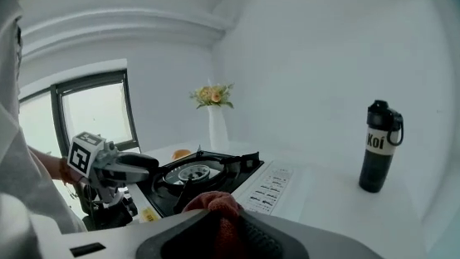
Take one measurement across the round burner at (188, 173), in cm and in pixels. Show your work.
Real size ≈ 6.9 cm
Endpoints: (178, 174), (209, 172)
Size in the image = √((209 - 178)² + (174 - 172)²) = 31 px
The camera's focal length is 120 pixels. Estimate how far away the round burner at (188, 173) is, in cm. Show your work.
Depth = focal length × real size / size in the image = 120 × 6.9 / 31 = 26.7 cm
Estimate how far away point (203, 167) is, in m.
0.286
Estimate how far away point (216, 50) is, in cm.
138.9
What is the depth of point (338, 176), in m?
0.277
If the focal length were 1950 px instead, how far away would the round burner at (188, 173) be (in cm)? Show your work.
Depth = focal length × real size / size in the image = 1950 × 6.9 / 31 = 434.0 cm
